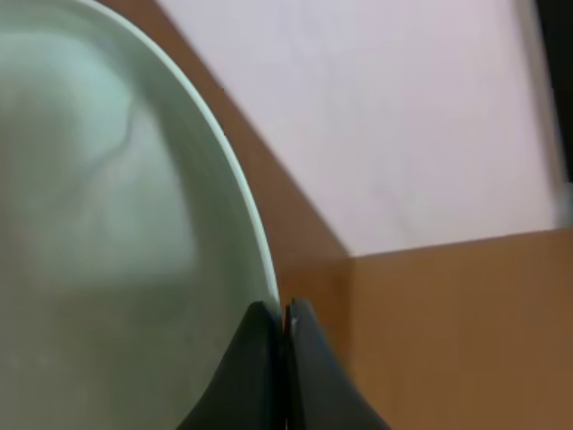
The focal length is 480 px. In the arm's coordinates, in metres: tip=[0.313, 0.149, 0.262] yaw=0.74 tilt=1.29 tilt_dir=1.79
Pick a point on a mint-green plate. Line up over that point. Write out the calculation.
Mint-green plate: at (99, 307)
Where the gripper would land: (113, 355)
Error right in the picture: about -0.005 m
Error up in the picture: about 0.011 m
Picture right, in the arm's axes = (cos(yaw), sin(yaw)) = (cos(0.74), sin(0.74)) = (0.738, 0.674)
Picture up, in the arm's axes = (-sin(yaw), cos(yaw)) = (-0.674, 0.738)
Move = error right * picture right + error up * picture up = -0.005 * (0.738, 0.674) + 0.011 * (-0.674, 0.738) = (-0.011, 0.005) m
Target = tip + move = (0.313, 0.149) + (-0.011, 0.005) = (0.302, 0.154) m
Length of the move = sqrt((-0.011)^2 + 0.005^2) = 0.012 m
Lined up to begin with (within 0.02 m)? 0.012 < 0.02, so yes
